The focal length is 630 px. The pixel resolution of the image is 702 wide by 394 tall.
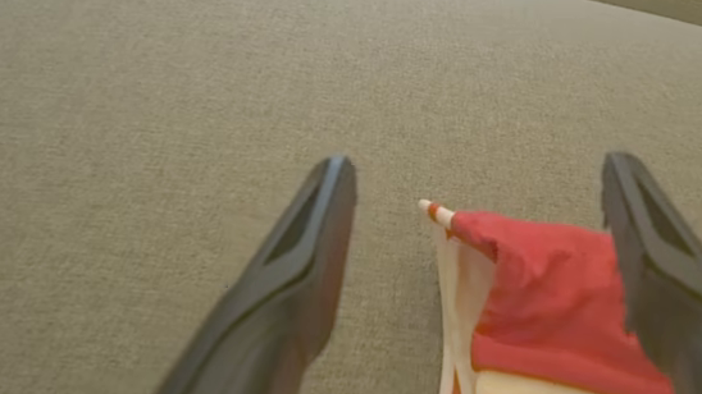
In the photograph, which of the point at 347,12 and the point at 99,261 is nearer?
the point at 99,261

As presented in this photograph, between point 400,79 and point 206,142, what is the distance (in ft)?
0.337

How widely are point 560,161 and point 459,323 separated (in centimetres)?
11.9

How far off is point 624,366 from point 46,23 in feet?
1.016

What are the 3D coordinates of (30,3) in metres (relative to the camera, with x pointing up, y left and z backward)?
(0.103, 0.166, -0.352)

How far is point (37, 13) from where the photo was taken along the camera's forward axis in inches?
13.51

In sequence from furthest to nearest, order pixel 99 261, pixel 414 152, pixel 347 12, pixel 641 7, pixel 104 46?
pixel 641 7, pixel 347 12, pixel 104 46, pixel 414 152, pixel 99 261

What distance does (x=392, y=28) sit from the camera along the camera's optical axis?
362 millimetres

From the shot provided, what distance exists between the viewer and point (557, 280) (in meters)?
0.198

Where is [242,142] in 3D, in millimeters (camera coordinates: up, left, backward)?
(24, 44, -277)

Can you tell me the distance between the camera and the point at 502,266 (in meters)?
0.192

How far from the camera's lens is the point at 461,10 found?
39.7cm

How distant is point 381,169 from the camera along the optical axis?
0.274 m

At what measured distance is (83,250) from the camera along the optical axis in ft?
0.768

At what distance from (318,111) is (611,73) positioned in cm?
18.7

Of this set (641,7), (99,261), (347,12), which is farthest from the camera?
(641,7)

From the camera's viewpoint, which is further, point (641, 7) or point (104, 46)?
point (641, 7)

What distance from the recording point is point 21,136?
0.272 m

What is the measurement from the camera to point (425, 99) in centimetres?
31.2

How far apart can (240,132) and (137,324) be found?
95 millimetres

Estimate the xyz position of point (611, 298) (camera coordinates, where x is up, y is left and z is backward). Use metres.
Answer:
(-0.034, -0.085, -0.199)

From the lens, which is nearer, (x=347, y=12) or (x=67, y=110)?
(x=67, y=110)

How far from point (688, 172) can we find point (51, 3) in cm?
34.4
